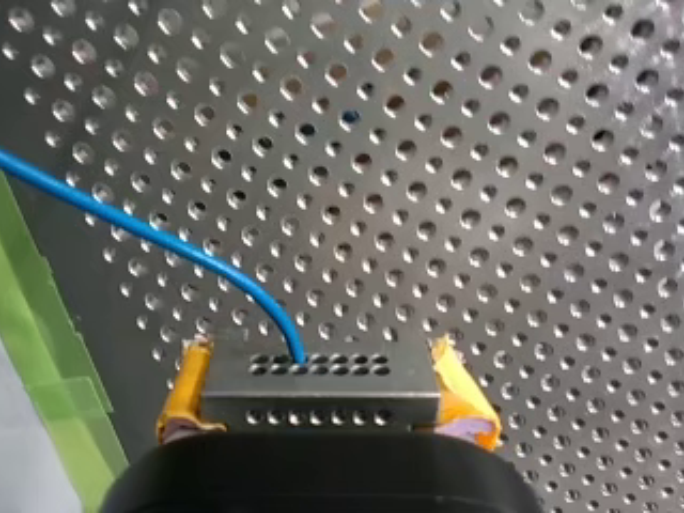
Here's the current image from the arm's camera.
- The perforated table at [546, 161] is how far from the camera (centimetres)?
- about 29.0 cm
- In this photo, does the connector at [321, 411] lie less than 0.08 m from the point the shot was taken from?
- no
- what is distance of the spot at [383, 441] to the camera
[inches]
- about 3.3 in
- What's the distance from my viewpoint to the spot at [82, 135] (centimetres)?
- about 28.7 cm
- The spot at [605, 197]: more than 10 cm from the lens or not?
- yes
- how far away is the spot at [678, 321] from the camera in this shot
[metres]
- about 0.324 m
